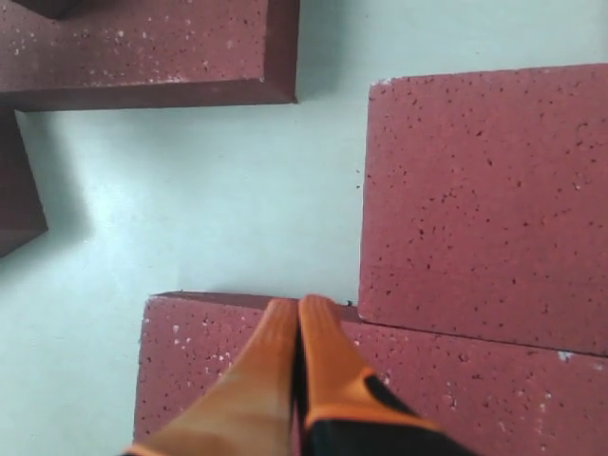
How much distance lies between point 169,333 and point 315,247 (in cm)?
9.7

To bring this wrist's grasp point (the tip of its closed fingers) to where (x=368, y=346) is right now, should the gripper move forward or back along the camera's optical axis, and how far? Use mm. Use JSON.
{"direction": "forward", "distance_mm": 99}

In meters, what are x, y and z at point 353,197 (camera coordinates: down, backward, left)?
(-0.007, -0.281, -0.031)

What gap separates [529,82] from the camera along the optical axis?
20.5 cm

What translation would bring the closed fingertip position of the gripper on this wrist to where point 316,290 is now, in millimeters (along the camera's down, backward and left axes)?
(18, -165, -9)

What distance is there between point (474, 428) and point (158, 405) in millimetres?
163

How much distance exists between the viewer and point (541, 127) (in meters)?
0.202

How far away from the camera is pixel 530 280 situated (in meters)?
0.198

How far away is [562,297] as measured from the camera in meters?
0.193

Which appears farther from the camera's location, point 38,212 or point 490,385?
point 38,212

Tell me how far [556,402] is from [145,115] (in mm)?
299

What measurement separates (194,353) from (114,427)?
0.130m

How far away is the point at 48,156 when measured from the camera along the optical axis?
1.211 feet

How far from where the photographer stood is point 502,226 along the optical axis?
0.204m

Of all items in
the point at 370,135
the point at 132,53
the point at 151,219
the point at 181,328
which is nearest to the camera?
the point at 370,135

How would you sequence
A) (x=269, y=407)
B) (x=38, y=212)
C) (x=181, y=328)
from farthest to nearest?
(x=38, y=212), (x=181, y=328), (x=269, y=407)

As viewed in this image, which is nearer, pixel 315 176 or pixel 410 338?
pixel 410 338

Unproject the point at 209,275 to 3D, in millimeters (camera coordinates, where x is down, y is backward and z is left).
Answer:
(45, -312, 62)

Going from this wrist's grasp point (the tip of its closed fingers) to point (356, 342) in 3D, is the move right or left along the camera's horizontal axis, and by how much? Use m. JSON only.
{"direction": "right", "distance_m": 0.026}

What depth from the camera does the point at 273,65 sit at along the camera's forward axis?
265 mm

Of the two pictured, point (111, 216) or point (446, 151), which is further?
point (111, 216)

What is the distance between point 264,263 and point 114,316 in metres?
0.124

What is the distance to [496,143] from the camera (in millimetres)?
208

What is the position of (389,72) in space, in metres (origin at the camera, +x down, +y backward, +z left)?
(-0.081, -0.279, -0.051)

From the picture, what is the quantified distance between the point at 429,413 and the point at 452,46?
7.65 inches

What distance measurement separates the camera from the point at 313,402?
0.072 m

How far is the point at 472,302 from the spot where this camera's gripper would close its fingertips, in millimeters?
113
